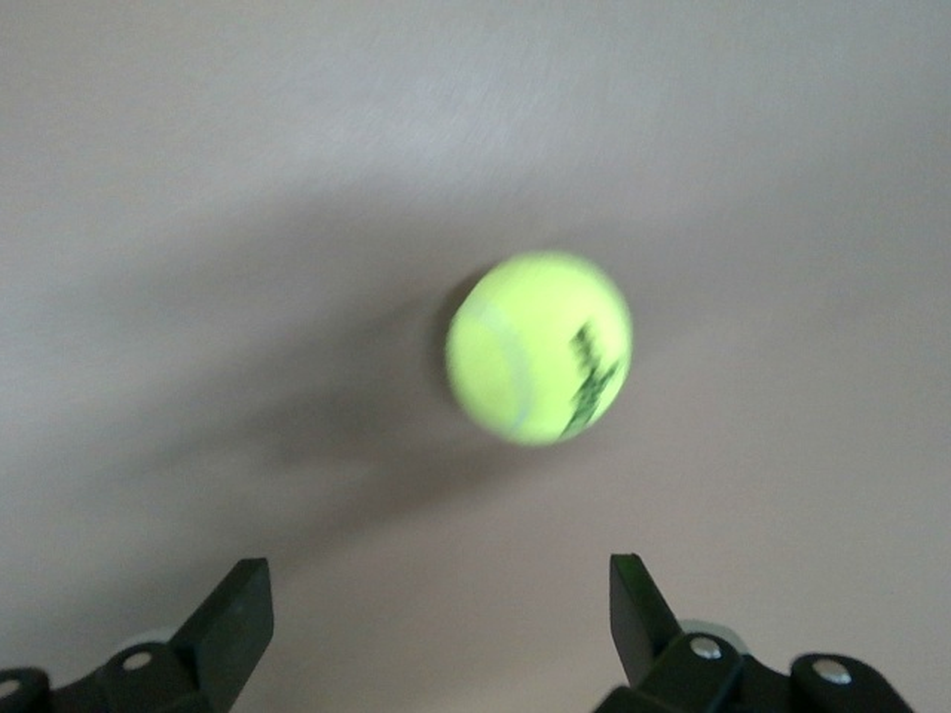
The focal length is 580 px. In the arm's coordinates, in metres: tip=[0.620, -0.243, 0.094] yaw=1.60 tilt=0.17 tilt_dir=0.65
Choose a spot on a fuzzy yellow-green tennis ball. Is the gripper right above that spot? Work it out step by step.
Fuzzy yellow-green tennis ball: pixel (540, 340)
Where the gripper would land: (431, 436)
Offset right in the image: about 0.038 m
Offset up in the image: about 0.055 m
Image right, in the arm's axes = (cos(yaw), sin(yaw)) = (cos(1.60), sin(1.60)) = (-0.029, 1.000)
Image up, in the arm's axes = (-sin(yaw), cos(yaw)) = (-1.000, -0.029)
Move = offset right * image right + offset up * image up = 0.038 * (-0.029, 1.000) + 0.055 * (-1.000, -0.029) = (-0.056, 0.036) m
Goal = tip + move = (0.620, -0.243) + (-0.056, 0.036) = (0.564, -0.207) m
Distance to move = sqrt((-0.056)^2 + 0.036^2) = 0.067 m
Lined up (within 0.02 m)? 0.067 >= 0.02, so no
